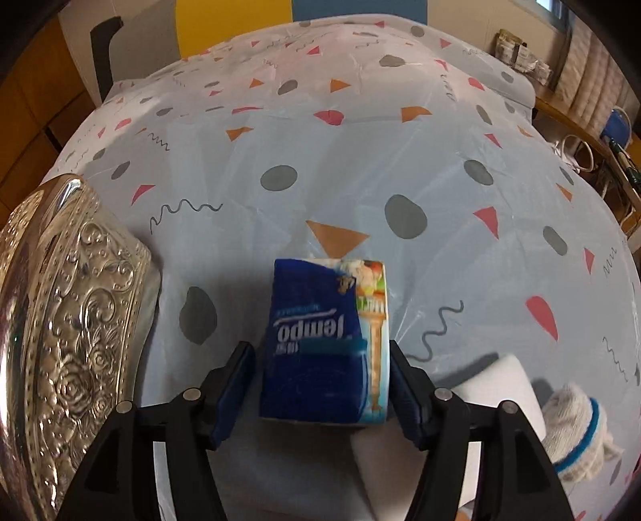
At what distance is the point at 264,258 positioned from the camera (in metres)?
0.141

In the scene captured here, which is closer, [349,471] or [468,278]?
[349,471]

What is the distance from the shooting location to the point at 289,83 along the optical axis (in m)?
0.251

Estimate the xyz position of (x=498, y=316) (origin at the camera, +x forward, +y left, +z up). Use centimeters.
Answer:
(11.7, -11.2, -2.1)

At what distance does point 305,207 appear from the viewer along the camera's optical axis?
156 mm

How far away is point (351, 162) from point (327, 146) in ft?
0.098

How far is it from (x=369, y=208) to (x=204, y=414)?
5.70 inches

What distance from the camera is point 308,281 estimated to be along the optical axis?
11.0 centimetres

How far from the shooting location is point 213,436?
2.42 inches

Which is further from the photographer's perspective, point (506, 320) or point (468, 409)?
point (506, 320)

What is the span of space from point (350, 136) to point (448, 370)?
0.618 feet

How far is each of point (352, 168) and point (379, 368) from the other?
0.141m

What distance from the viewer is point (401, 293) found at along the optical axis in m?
0.128

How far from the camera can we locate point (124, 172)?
0.681ft

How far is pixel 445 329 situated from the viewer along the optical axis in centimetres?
11.8

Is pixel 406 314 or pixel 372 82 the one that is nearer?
pixel 406 314

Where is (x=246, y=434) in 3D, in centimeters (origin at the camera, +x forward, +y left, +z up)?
(10.2, 3.4, -7.6)

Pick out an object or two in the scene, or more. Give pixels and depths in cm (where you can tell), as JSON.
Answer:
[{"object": "silver tissue box", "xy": [68, 321]}, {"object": "Tempo tissue pack", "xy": [327, 341], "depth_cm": 9.4}]
